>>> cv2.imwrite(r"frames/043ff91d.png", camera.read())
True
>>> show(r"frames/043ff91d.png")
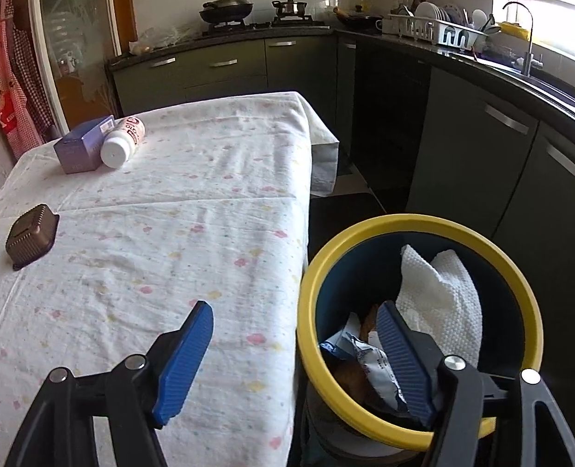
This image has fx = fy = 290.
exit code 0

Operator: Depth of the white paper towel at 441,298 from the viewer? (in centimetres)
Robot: roughly 23.2 cm
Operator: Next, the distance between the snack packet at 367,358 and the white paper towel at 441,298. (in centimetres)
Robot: roughly 9.0 cm
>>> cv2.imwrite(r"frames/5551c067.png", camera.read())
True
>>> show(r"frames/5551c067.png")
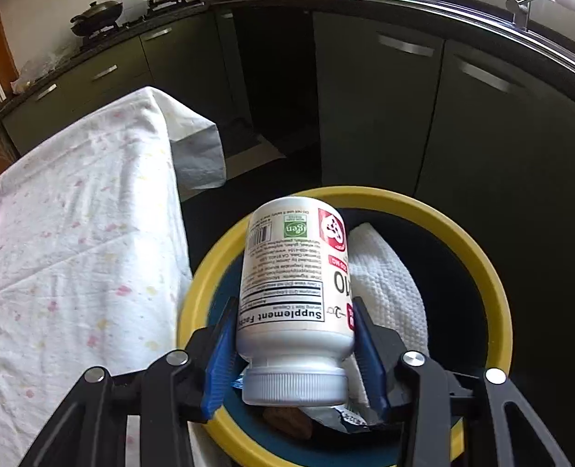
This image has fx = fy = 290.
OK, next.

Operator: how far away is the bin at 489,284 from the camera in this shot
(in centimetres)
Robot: roughly 16.8 cm
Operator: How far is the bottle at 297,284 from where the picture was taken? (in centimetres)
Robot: roughly 9.5 cm
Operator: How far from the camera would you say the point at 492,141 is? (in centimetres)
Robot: roughly 36.5 cm
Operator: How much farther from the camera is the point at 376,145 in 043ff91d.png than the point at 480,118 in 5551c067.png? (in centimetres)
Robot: 79.2 cm
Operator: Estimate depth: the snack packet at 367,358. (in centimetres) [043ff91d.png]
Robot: roughly 21.2 cm
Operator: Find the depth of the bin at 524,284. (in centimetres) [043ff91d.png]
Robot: roughly 20.5 cm
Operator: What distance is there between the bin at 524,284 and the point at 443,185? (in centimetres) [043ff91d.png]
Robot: roughly 60.5 cm
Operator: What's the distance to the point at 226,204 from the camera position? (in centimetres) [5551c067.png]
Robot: roughly 117.0 cm
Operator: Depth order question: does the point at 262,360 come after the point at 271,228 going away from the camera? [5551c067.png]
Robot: nope
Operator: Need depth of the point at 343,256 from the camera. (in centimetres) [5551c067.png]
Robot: roughly 11.1 cm
